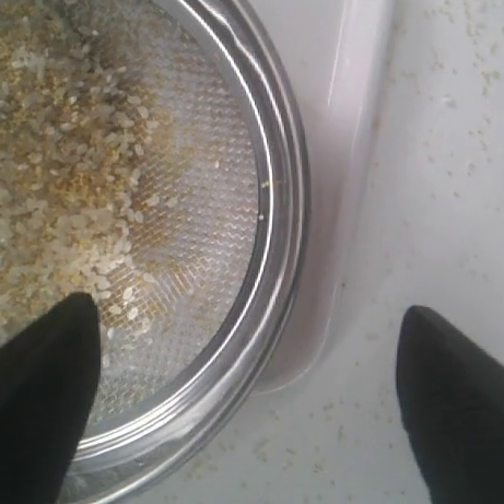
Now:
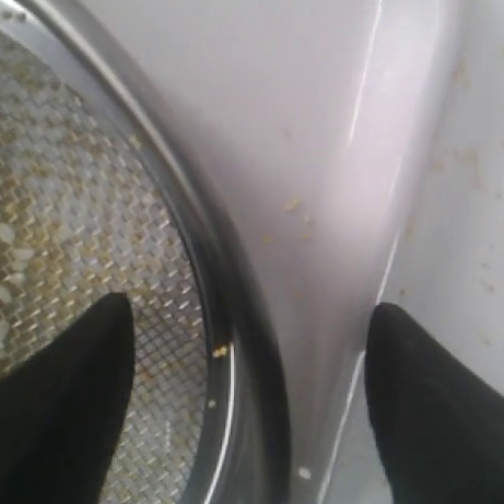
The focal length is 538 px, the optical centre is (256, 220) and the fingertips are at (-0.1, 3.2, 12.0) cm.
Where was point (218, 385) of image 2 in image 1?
[264, 203]
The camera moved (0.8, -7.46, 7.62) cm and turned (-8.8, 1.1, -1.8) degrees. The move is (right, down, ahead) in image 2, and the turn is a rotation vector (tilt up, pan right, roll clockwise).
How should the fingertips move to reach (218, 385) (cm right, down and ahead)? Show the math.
In image 1: (264, 203)
Lens distortion: small
Without the rotation = (264, 203) rotated by (8.8, -1.1, 1.8) degrees = (256, 119)
Disparity in y = 119 - 385 = -266 px
Pixels from centre = 119 - 220 = -101 px
Depth = (focal length * move down - pixels from centre * move ahead) / disparity = (538 * (-7.46) - (-101) * 7.62) / (-266) = (-4013.48 - (-769.62)) / (-266) = -3243.86 / (-266) = 12.2 cm
Right of the camera = (x - centre x) * depth / focal length = (218 - 256) * 12.2 / 538 = -0.9 cm
Down from the camera = (y - centre y) * depth / focal length = (385 - 220) * 12.2 / 538 = 3.7 cm
From the fingertips = (right, down, depth) - fingertips = (-0.9, 3.7, 12.2) - (-0.1, 3.2, 12.0) = (-0.8, 0.5, 0.2) cm
Between the fingers? yes
